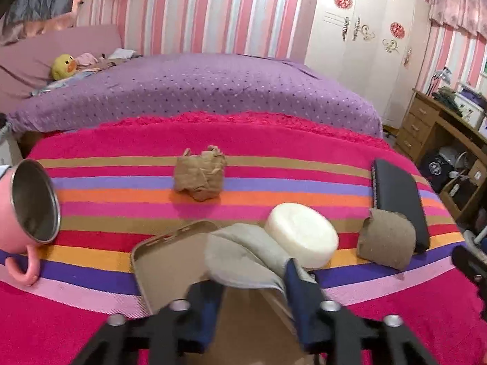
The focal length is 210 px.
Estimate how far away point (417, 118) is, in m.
1.48
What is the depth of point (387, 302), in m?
0.14
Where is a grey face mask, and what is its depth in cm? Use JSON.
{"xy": [244, 260], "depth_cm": 11.4}
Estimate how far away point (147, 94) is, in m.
0.66
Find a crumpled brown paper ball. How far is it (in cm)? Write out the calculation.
Location: (201, 179)
Opposite edges: (194, 200), (203, 151)
Span in the image = sqrt((203 - 194)^2 + (200 - 151)^2) = 50 px
Real span ≈ 4.3 cm
Distance from the camera = focal length * real span / span in the image = 210 * 4.3 / 50 = 18.1 cm
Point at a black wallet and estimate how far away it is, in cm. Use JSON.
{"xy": [400, 201], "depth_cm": 21.5}
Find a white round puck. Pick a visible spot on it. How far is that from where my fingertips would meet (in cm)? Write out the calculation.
Where the fingertips would meet: pixel (253, 269), depth ≈ 13.1 cm
White round puck: pixel (303, 234), depth ≈ 14.4 cm
Forward = object depth - fingertip depth = 14.4 - 13.1 = 1.3 cm
Right of the fingertips ≈ 3.4 cm
Down from the fingertips ≈ -2.1 cm
Straight-line distance = sqrt(forward^2 + right^2 + down^2) = sqrt(1.3^2 + 3.4^2 + (-2.1)^2) = 4.2 cm
